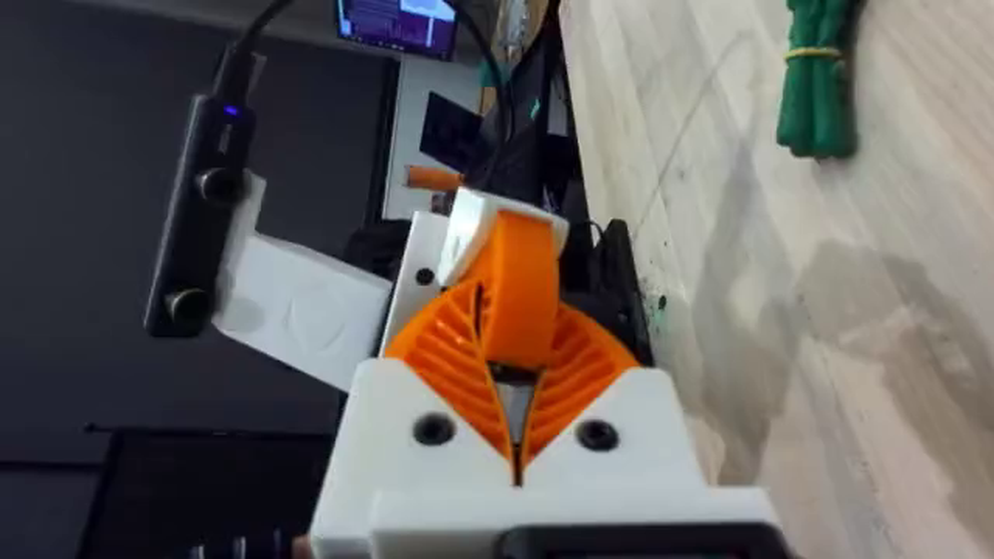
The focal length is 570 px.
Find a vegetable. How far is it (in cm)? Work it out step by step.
Position in the image: (819, 78)
Endpoints: (785, 78), (850, 79)
Span in the image = √((850 − 785)² + (79 − 78)²) = 65 px
Real span ≈ 2.8 cm
Distance from the camera = focal length × real span / span in the image = 570 × 2.8 / 65 = 24.6 cm
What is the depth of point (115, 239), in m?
1.790
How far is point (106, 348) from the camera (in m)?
1.757
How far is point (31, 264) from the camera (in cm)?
173.5
